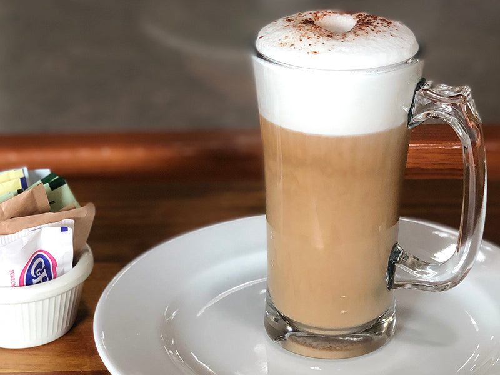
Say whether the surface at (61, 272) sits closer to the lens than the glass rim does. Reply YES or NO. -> NO
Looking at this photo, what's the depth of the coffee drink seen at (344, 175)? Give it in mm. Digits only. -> 490
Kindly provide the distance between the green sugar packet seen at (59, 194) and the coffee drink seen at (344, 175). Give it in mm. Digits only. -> 162
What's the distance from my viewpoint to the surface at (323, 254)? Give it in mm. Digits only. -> 508
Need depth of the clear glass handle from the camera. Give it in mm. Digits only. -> 496
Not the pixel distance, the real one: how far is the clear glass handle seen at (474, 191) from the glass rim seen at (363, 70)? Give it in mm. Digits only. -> 87
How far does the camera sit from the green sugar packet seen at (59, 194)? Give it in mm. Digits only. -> 554
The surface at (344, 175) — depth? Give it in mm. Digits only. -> 490
